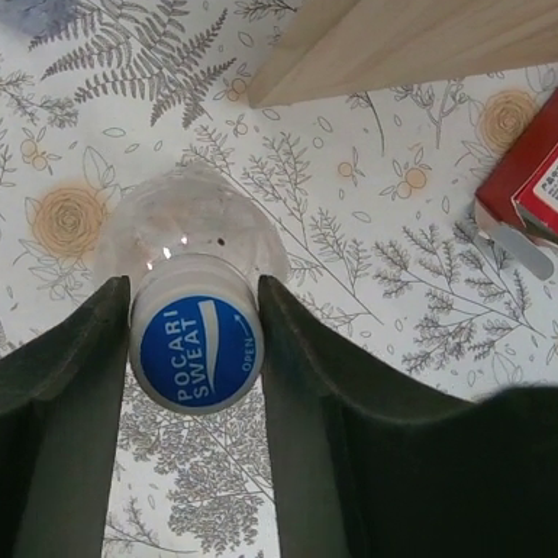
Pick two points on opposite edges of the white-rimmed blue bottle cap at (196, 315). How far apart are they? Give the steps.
Real size ≈ 3.7 cm
Opposite edges: (196, 254), (196, 413)
Size in pixels = 413 - 254 = 159 px
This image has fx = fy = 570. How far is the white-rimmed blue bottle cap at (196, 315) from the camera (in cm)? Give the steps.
Depth = focal length · real size / size in pixels = 570 · 3.7 / 159 = 13.3 cm
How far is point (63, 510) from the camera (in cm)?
7.7
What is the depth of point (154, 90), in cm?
32.4
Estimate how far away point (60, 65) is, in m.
0.32
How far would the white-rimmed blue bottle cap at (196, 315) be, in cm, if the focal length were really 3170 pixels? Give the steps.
Depth = focal length · real size / size in pixels = 3170 · 3.7 / 159 = 73.8 cm
